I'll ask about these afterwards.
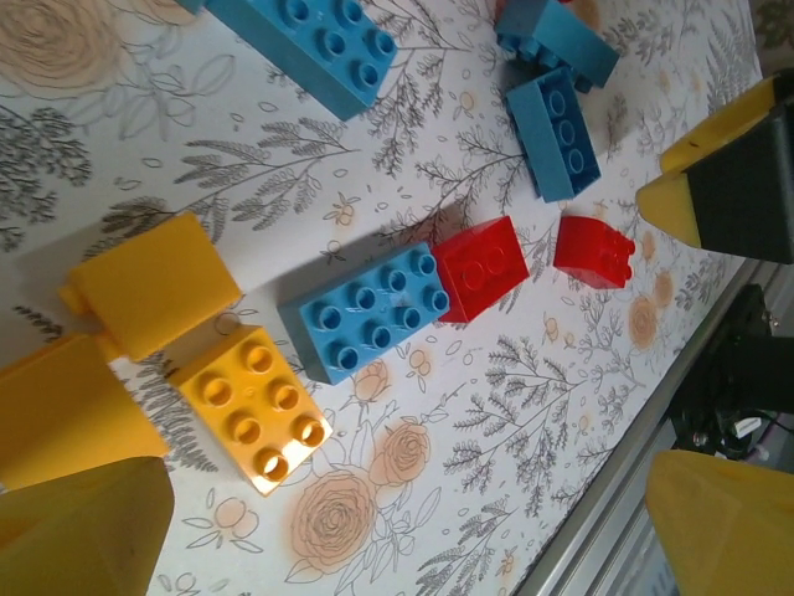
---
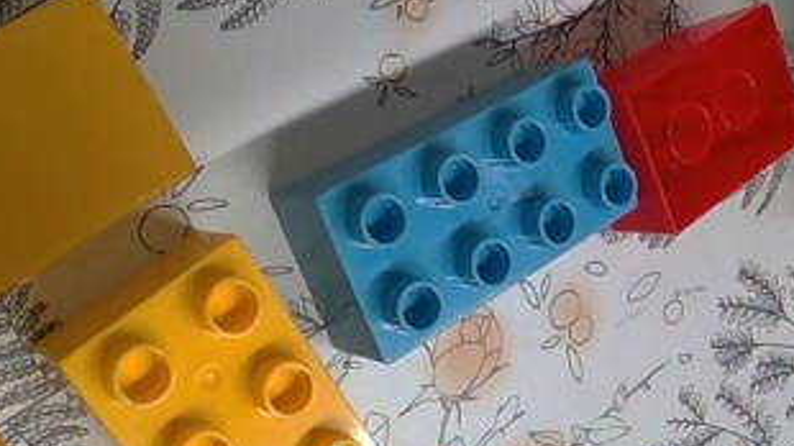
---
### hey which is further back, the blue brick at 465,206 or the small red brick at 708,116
small red brick

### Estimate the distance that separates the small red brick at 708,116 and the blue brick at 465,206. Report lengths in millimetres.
61

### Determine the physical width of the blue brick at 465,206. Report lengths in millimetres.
31

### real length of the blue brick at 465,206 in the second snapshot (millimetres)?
66

